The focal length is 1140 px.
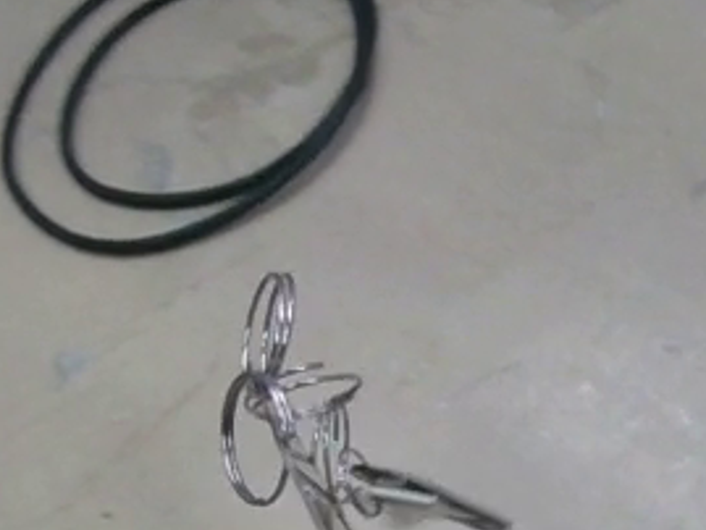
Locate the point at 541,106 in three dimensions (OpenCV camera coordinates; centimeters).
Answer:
(6.9, -5.7, 42.3)

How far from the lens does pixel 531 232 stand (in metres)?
0.389

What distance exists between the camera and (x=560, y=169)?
40.1cm

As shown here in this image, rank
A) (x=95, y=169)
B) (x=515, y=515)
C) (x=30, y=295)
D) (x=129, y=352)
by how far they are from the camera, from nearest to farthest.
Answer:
(x=515, y=515)
(x=129, y=352)
(x=30, y=295)
(x=95, y=169)

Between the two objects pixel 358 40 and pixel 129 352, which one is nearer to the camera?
pixel 129 352

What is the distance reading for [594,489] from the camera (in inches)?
12.77

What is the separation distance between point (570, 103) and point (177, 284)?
0.159 m

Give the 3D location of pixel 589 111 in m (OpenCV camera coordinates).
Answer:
(0.085, -0.054, 0.413)

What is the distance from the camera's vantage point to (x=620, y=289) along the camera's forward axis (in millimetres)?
363

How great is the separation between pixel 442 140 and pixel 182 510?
165 mm

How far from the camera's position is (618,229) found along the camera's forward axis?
14.85 inches

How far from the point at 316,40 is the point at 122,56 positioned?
9.6cm

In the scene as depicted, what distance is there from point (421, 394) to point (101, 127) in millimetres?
211

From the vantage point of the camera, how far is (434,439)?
0.352 m

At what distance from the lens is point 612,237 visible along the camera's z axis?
37.6 cm

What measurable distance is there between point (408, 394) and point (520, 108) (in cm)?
12.3

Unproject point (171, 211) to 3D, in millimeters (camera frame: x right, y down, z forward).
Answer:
(-70, -20, 453)

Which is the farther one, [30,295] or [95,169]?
[95,169]

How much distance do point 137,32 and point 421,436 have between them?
265mm

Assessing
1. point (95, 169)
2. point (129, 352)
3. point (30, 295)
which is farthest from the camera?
point (95, 169)

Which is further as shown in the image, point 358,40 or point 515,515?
point 358,40

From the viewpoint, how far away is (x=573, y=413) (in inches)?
13.46

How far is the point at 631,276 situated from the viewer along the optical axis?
0.365 metres
